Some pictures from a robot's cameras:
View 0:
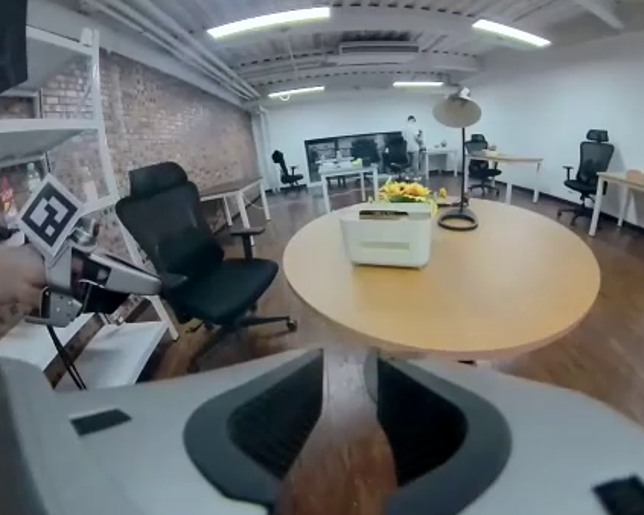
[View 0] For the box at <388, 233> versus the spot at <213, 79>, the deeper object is the spot at <213, 79>.
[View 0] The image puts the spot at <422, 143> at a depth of 497.8 cm.
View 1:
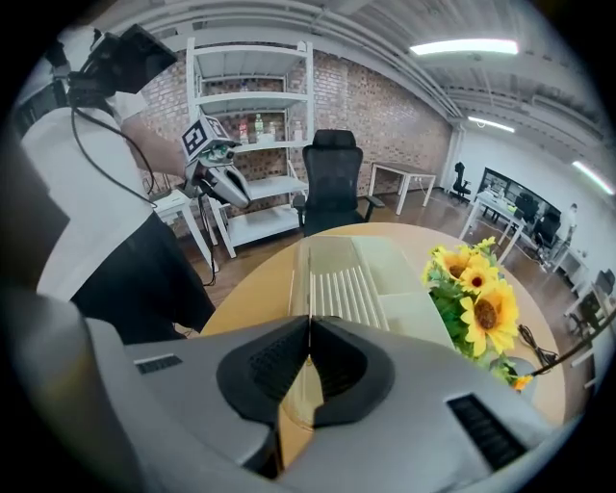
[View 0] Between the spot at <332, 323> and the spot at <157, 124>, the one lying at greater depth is the spot at <157, 124>.
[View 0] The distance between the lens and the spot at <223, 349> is 139.0 cm.
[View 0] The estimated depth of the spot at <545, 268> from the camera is 40.1 cm.
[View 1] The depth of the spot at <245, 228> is 162.5 cm.
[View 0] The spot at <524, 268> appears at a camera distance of 42.4 cm.
